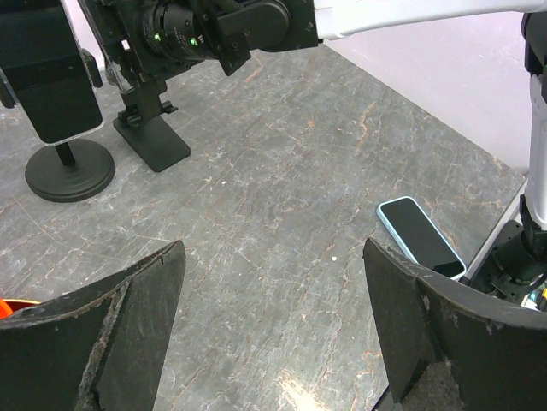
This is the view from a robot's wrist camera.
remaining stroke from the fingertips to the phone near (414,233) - 21.8cm
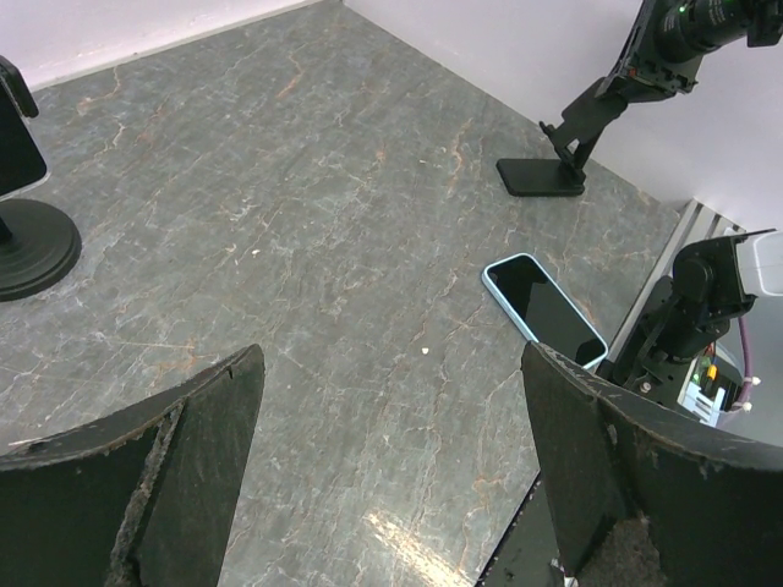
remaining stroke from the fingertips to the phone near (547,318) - 23.0cm
